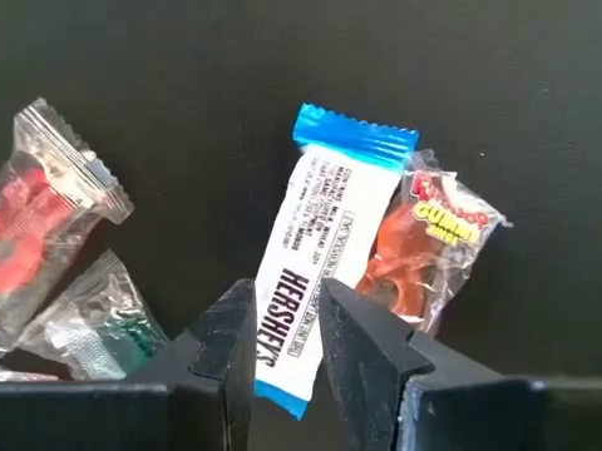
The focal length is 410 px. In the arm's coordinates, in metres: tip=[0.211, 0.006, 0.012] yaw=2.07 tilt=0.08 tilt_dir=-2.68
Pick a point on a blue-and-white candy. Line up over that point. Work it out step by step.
Blue-and-white candy: at (312, 271)
Spot straight below the gripper: (293, 287)
Gap right in the picture ≈ 0.005 m
Gap up in the picture ≈ 0.005 m
Picture right, in the arm's axes = (cos(yaw), sin(yaw)) = (cos(2.07), sin(2.07)) = (-0.479, 0.878)
Picture up, in the arm's axes = (-sin(yaw), cos(yaw)) = (-0.878, -0.479)
Move = gap right × picture right + gap up × picture up = 0.005 × (-0.479, 0.878) + 0.005 × (-0.878, -0.479) = (-0.007, 0.002) m
Target = tip + move = (0.211, 0.006) + (-0.007, 0.002) = (0.204, 0.008) m
Distance to move = √((-0.007)² + 0.002²) = 0.007 m
Lined up to begin with (within 0.02 m)? 0.007 < 0.02, so yes
